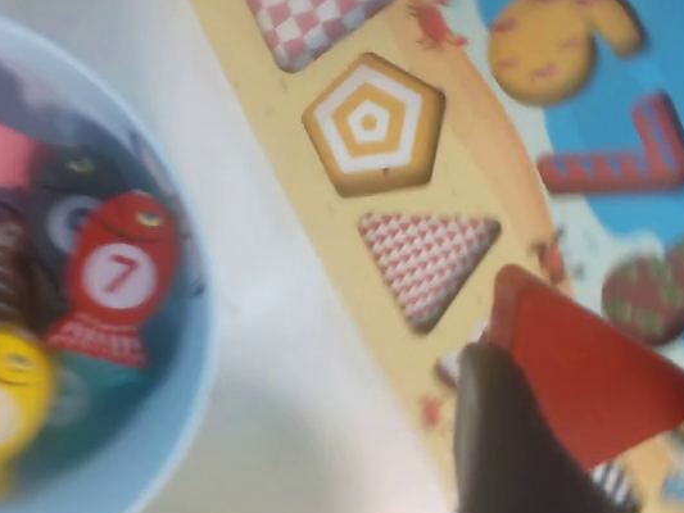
Prompt: Give me the direct distance from the board located at (x=478, y=182) to the red triangle located at (x=580, y=361). Use inches.
Response: 3.9 in

Prompt: Which is closest to the camera between the red triangle located at (x=580, y=361) and the blue bowl located at (x=190, y=321)?
Response: the red triangle

Prompt: Checking: how far is the board located at (x=478, y=182) from my camera right now? Use inches.
Response: 8.5 in

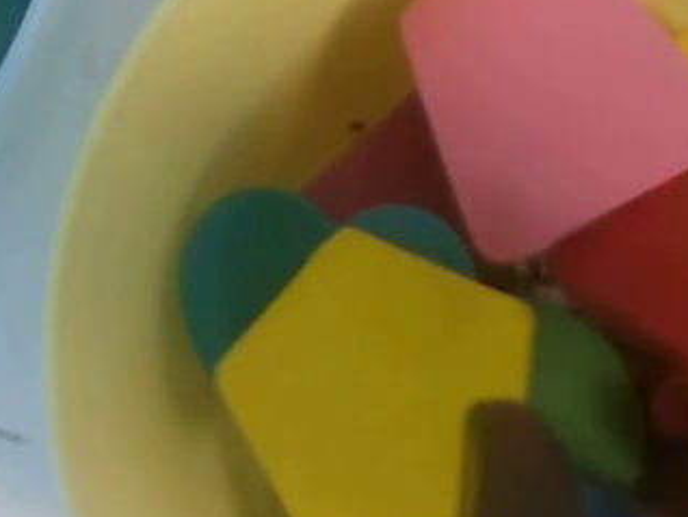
Prompt: Give me the direct distance from the spot at (x=128, y=494) to the yellow bowl located at (x=115, y=299). Use inches.
Response: 0.9 in

Prompt: Which is closest to the camera between the yellow bowl located at (x=115, y=299) and the spot at (x=494, y=425)?
Response: the spot at (x=494, y=425)

Prompt: Checking: how far is the spot at (x=122, y=444) from my camera right now? Use inches.
Response: 5.9 in

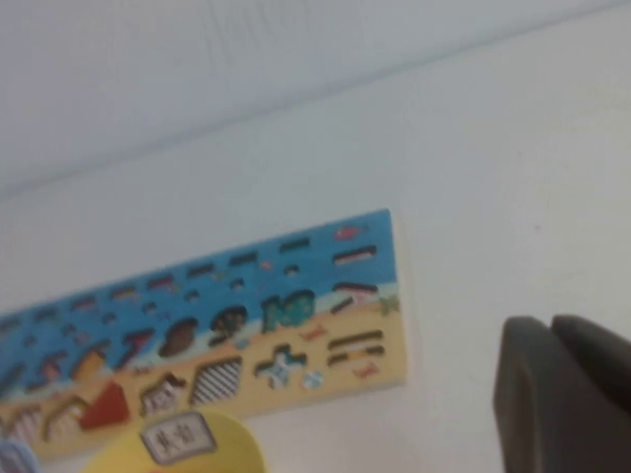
Prompt: Give me the direct distance from the spot at (x=100, y=265) to the yellow bowl located at (x=235, y=445). Use inches.
Response: 13.1 in

Prompt: Which is closest to the camera between the yellow bowl located at (x=235, y=445) and the spot at (x=100, y=265)?
Response: the yellow bowl located at (x=235, y=445)

Prompt: Checking: how far is the spot at (x=313, y=296) from my camera right now? Use inches.
Response: 17.5 in

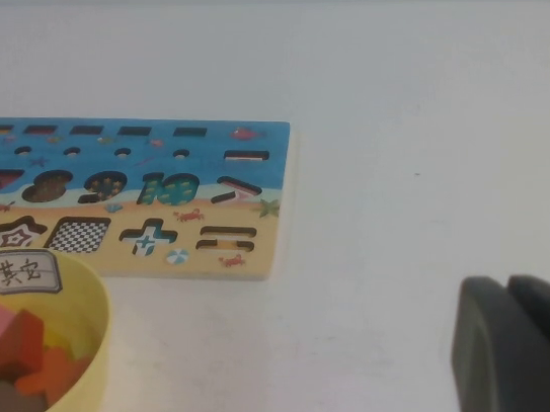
Prompt: Give me the direct distance from the bowl located at (x=91, y=310) to the board located at (x=264, y=229). Use inches.
Response: 5.0 in

Prompt: Which is closest to the camera between the bowl located at (x=91, y=310) and the board located at (x=264, y=229)?
Response: the bowl

Prompt: Checking: how far is the spot at (x=390, y=323) from my camera right now? Use inches.
Response: 12.8 in

